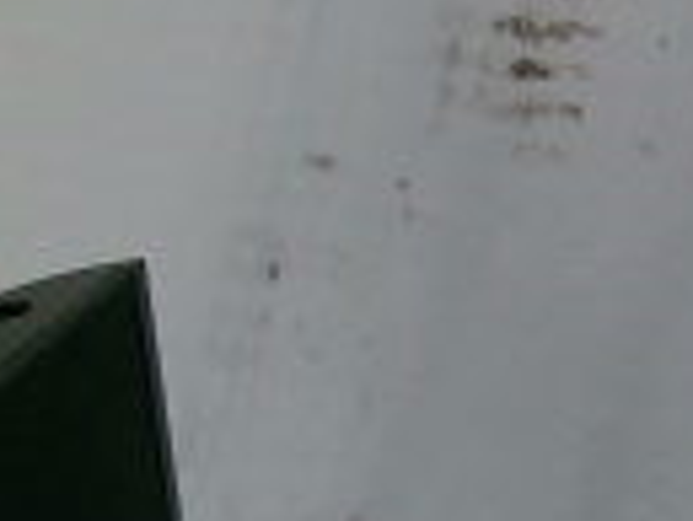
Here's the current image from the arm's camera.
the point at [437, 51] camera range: 316 millimeters
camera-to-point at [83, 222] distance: 342 millimeters
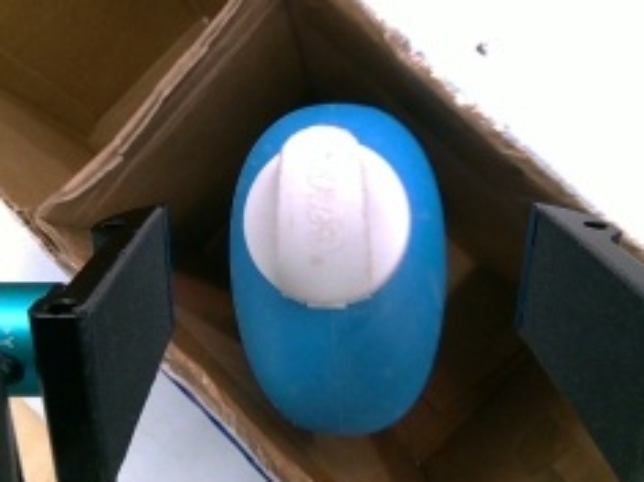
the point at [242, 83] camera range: 199 millimeters
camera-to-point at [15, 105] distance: 233 millimeters
